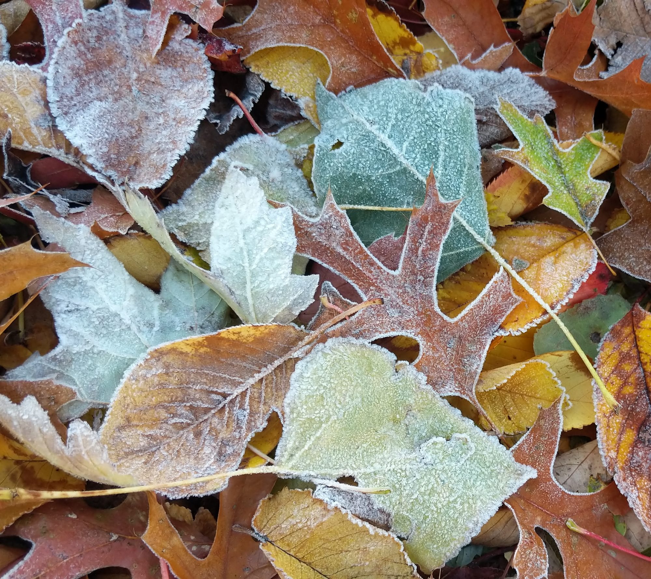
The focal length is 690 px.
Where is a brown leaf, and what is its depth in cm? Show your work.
Pixel: (411, 291)
Opposite edges: (294, 213), (483, 357)
Size in the image = √((483 − 294)² + (357 − 213)²) = 238 px
Physical size ≈ 7.3 cm
Depth = focal length × physical size ÷ size in the image = 690 × 7.3 ÷ 238 = 21.2 cm
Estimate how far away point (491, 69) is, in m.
0.238
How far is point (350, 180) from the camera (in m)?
0.225
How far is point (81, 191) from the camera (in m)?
0.228
